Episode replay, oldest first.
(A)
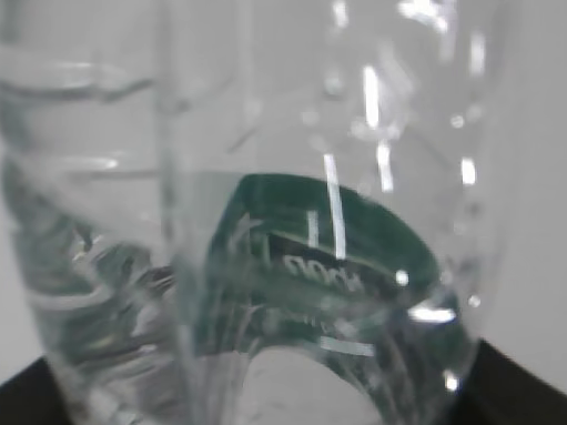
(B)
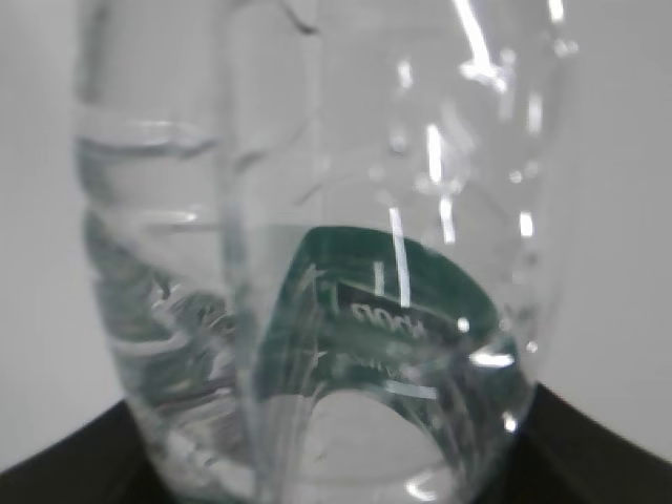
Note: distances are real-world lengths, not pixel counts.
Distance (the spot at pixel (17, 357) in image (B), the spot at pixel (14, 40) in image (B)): 165 millimeters
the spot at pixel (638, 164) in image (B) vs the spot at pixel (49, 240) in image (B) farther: The spot at pixel (49, 240) in image (B)
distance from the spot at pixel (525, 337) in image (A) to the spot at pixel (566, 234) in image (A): 51 millimeters
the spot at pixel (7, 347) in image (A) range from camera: 305 millimeters
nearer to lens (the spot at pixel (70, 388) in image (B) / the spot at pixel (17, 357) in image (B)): The spot at pixel (17, 357) in image (B)
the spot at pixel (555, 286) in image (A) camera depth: 257 millimeters
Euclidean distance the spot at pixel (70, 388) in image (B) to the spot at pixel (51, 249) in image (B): 86 millimeters
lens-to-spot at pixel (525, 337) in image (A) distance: 261 millimeters
